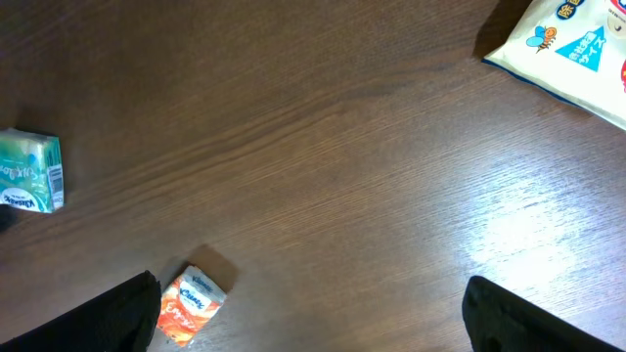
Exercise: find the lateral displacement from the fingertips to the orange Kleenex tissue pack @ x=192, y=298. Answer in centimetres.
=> Left: 12.6 cm
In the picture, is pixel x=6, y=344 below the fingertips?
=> Yes
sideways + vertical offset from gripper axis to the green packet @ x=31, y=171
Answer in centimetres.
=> Left: 26.5 cm / down: 5.0 cm
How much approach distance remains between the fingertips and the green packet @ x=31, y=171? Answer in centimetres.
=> 19.9 cm
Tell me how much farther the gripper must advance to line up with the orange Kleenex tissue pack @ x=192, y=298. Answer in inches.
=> 7.0 in
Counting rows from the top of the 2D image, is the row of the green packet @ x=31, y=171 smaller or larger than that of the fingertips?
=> Smaller
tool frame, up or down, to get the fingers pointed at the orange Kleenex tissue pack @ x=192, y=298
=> Down
